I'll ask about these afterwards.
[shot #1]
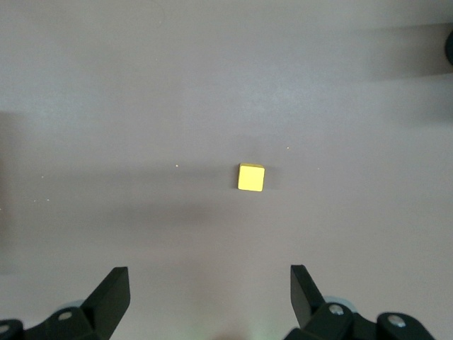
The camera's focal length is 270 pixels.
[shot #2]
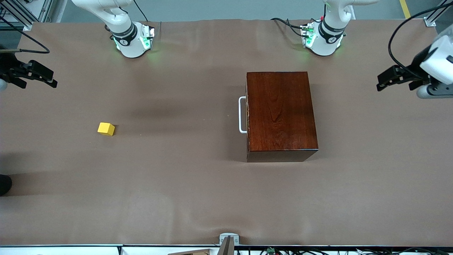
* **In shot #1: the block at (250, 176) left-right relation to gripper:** right
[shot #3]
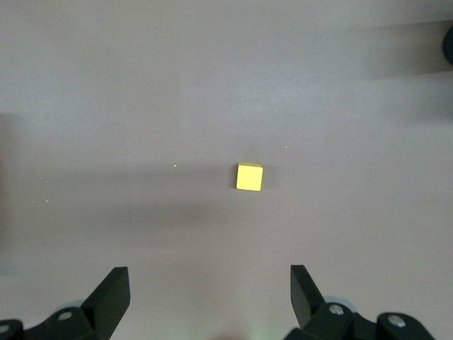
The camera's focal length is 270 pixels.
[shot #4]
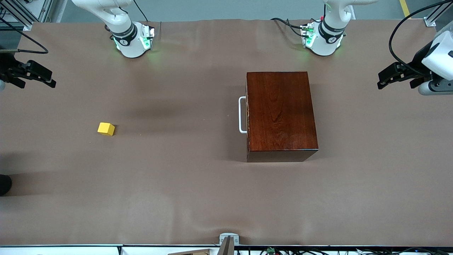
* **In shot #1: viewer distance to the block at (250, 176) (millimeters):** 564
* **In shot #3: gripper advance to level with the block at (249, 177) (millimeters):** 403
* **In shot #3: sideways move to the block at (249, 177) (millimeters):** 58 right
